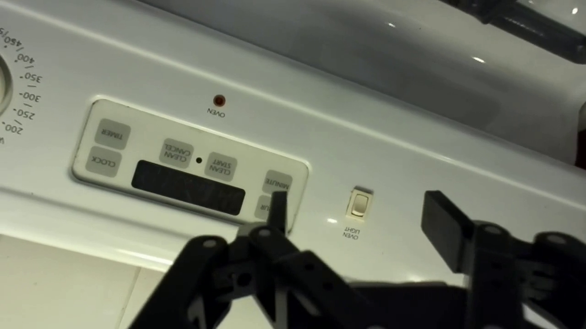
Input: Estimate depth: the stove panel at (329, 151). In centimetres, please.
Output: About 23.7 cm from the camera.
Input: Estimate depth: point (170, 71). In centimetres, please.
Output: About 21.3 cm from the camera.
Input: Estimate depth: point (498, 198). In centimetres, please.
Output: About 26.5 cm from the camera.
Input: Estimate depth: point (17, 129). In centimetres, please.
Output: About 19.7 cm from the camera.
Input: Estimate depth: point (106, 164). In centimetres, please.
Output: About 20.9 cm from the camera.
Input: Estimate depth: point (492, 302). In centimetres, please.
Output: About 7.8 cm from the camera.
